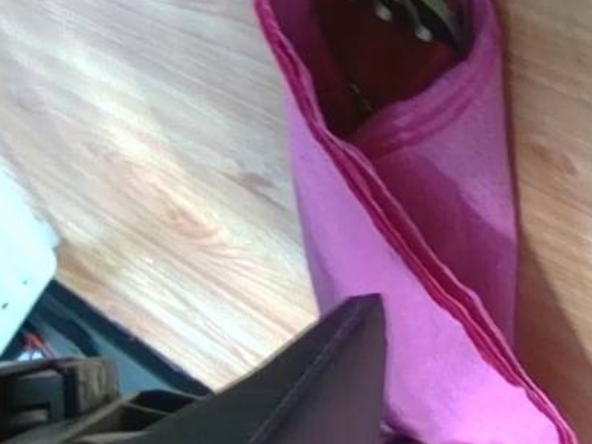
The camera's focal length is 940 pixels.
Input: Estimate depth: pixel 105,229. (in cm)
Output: 39 cm.
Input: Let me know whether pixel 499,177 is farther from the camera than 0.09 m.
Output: Yes.
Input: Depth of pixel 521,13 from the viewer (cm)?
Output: 13 cm.
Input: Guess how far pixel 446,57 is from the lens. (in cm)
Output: 14 cm.
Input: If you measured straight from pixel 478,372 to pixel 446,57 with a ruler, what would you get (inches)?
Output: 3 in.
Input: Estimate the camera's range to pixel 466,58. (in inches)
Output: 5 in.
